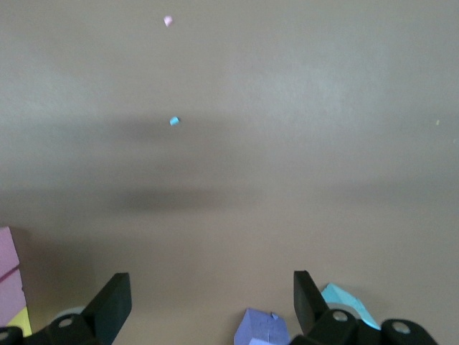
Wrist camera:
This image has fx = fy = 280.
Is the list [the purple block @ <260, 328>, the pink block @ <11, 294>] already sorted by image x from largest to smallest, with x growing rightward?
Yes

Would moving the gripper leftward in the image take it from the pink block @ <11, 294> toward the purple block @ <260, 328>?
No

